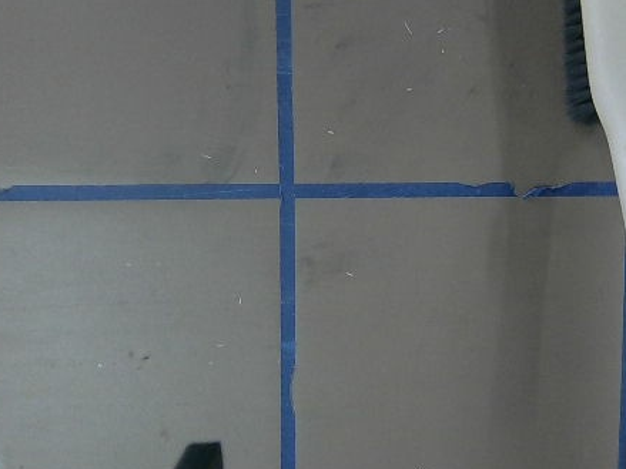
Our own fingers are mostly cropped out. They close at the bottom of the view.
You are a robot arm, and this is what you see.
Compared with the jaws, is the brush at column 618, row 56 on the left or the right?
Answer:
right
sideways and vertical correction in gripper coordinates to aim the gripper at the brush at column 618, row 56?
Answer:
right: 0.132 m, up: 0.127 m
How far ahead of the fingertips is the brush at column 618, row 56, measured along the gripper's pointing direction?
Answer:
about 0.247 m
